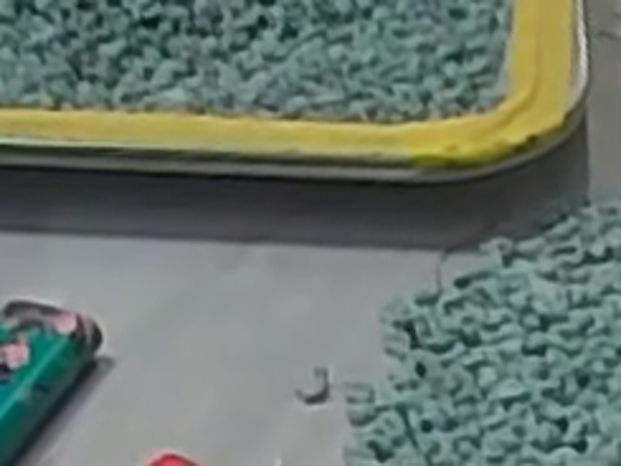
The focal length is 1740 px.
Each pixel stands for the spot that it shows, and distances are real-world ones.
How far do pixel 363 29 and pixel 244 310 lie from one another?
4.28 inches

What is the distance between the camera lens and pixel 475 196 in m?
0.389

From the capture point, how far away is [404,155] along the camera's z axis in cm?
38.0

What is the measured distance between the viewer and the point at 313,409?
0.344 m

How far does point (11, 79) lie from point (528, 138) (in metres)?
0.126

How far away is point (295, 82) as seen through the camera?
1.363 ft

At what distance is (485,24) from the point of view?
17.36 inches

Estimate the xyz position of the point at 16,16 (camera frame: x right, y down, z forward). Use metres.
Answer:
(-0.075, -0.056, 0.445)

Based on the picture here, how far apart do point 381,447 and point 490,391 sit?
26mm

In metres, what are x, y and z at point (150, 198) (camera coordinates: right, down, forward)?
(-0.036, -0.008, 0.393)

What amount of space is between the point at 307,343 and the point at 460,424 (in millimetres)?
43

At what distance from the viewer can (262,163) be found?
385 mm

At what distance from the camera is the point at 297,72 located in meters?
0.421

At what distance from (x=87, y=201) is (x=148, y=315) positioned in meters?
0.035

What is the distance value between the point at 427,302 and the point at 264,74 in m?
0.090

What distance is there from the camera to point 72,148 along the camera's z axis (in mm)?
393

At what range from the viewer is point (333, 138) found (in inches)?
15.12

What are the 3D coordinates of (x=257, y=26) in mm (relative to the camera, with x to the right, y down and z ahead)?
(-14, -54, 456)
